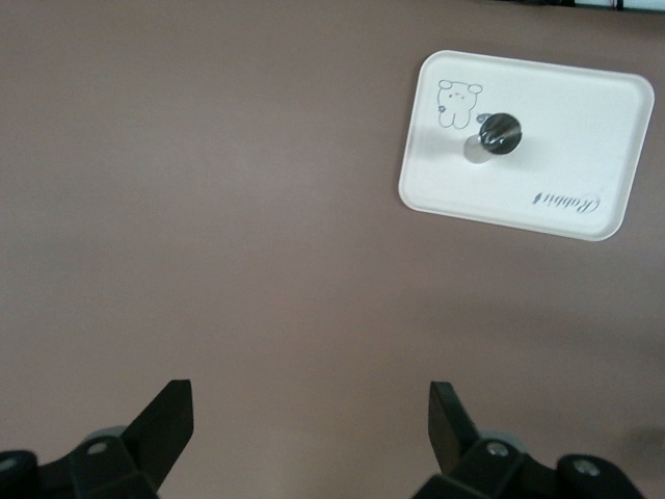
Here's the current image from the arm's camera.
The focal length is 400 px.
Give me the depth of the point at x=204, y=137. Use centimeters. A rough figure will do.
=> 61 cm
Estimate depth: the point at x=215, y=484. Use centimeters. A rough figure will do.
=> 68 cm
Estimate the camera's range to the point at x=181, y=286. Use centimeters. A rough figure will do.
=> 64 cm
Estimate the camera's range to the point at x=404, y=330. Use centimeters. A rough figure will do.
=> 61 cm
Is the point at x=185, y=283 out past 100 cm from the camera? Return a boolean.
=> false
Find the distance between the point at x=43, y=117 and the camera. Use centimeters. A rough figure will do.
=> 63 cm
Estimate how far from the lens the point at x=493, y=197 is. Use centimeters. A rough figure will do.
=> 57 cm
